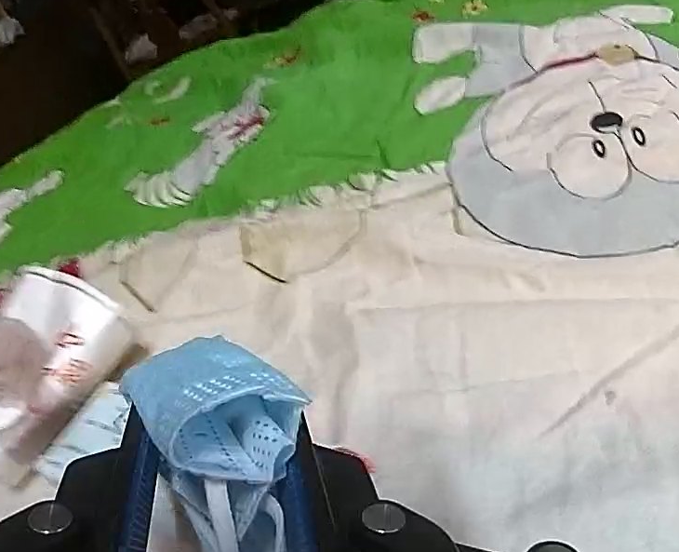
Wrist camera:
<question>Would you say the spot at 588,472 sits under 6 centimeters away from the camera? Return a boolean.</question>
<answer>False</answer>
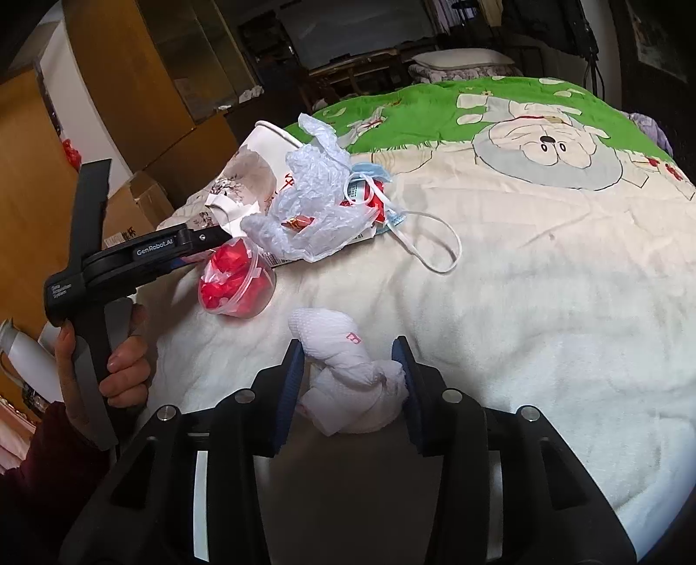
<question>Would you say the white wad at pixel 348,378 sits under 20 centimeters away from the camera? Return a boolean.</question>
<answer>True</answer>
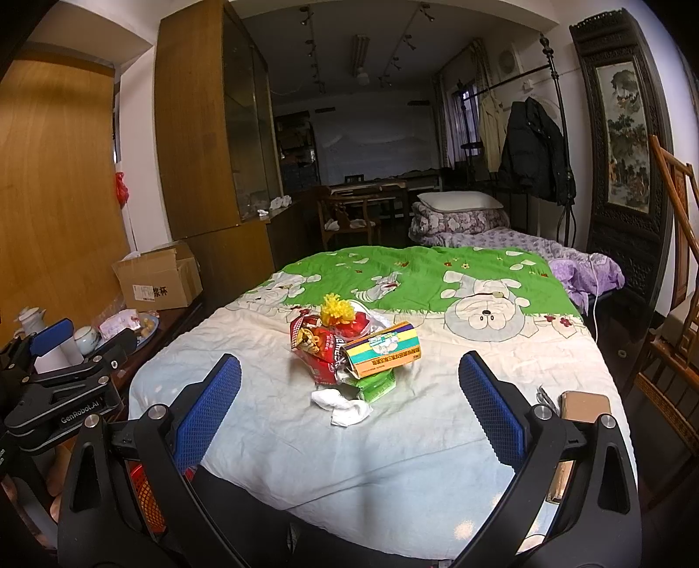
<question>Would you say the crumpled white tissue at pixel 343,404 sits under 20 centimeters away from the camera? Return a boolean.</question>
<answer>False</answer>
